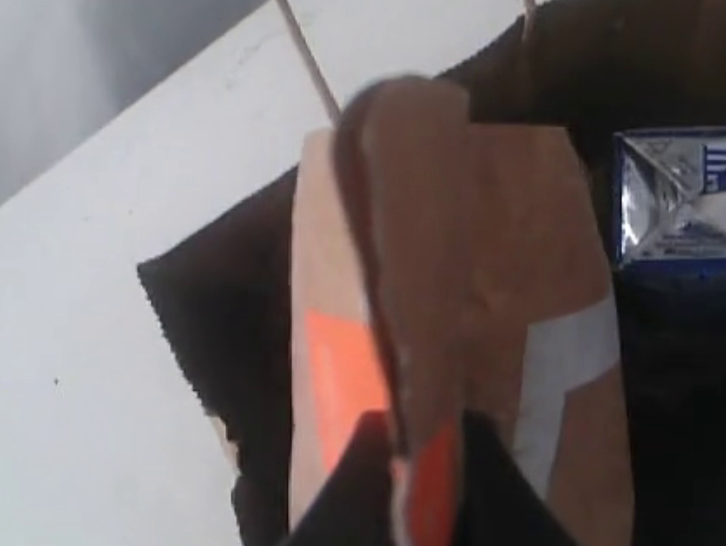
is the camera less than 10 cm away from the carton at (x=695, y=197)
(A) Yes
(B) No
(B) No

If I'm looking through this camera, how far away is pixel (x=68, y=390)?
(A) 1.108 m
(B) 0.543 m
(B) 0.543 m

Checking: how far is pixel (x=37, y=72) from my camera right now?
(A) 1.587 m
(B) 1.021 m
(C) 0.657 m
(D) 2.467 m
(C) 0.657 m

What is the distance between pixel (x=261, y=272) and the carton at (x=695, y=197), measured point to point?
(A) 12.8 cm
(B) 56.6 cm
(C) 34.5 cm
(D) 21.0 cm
(A) 12.8 cm

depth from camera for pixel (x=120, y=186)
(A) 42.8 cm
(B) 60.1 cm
(B) 60.1 cm

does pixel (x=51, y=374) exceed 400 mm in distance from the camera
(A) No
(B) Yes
(B) Yes

